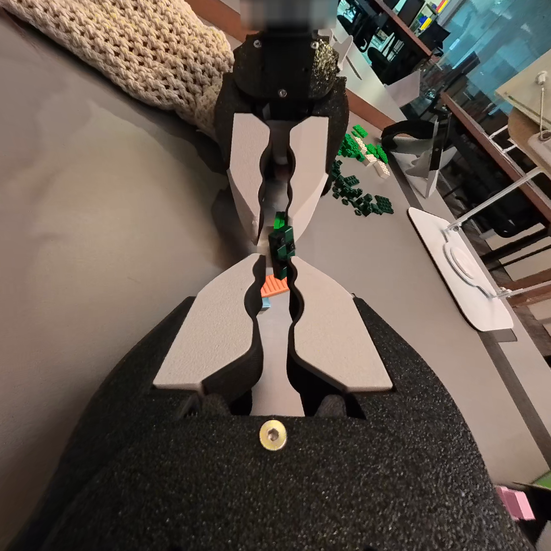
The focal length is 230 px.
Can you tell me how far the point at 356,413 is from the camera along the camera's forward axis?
0.198ft

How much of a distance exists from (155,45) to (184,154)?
8.6 cm

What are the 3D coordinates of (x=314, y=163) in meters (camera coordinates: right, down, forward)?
(0.027, -0.077, 0.159)

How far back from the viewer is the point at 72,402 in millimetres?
102

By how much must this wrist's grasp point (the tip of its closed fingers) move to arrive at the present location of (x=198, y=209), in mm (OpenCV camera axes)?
(-62, -44, 44)

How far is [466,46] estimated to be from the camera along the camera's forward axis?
12.246ft

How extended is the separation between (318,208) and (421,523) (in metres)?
0.266

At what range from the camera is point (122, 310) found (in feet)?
0.421

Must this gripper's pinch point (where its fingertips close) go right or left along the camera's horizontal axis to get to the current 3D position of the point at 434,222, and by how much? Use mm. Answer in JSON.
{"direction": "right", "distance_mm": 300}

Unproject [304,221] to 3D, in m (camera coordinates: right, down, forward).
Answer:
(0.020, -0.038, 0.162)

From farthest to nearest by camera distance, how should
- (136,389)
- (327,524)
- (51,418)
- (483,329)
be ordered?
(483,329) → (51,418) → (136,389) → (327,524)

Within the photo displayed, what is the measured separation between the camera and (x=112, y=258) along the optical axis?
5.46 inches

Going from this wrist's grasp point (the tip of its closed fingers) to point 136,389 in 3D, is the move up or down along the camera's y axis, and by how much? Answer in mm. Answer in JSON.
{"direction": "down", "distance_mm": 40}

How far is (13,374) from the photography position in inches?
3.86

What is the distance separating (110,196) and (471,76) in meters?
5.715

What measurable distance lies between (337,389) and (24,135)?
23.1cm

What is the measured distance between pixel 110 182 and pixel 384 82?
11.755 ft

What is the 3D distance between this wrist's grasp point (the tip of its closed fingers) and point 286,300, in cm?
5.4

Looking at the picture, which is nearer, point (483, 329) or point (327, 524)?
point (327, 524)

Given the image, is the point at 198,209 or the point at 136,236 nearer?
the point at 136,236

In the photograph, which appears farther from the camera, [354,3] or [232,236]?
[354,3]

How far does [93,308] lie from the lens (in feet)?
0.402

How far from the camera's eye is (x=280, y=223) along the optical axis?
15.3 centimetres

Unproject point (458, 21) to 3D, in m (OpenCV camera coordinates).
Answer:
(3.011, -4.172, 3.799)

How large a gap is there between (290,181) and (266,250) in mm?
53

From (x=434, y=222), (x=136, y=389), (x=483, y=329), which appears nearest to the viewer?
(x=136, y=389)

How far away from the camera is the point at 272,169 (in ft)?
0.745
